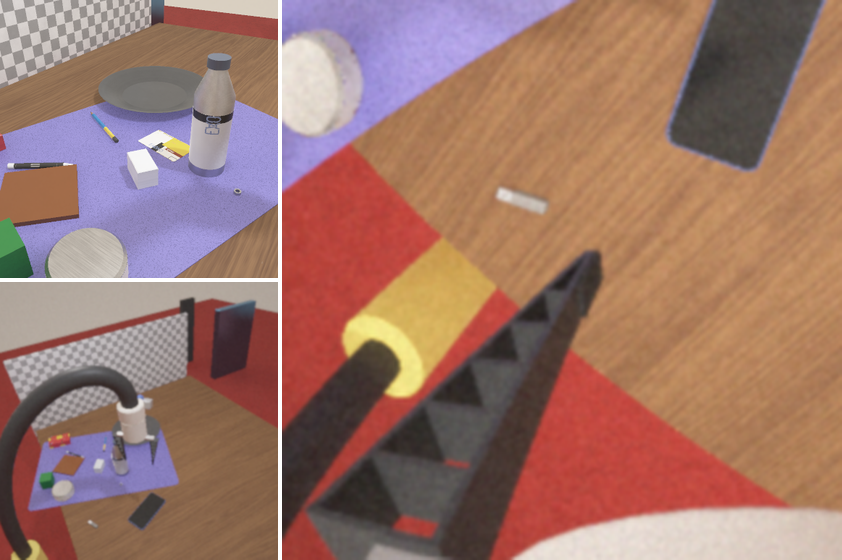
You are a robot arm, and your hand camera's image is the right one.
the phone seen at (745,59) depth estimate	37.4 centimeters
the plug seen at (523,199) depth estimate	46.9 centimeters
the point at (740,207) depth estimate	43.1 centimeters
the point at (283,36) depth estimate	48.5 centimeters
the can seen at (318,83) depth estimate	45.2 centimeters
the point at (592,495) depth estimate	172.6 centimeters
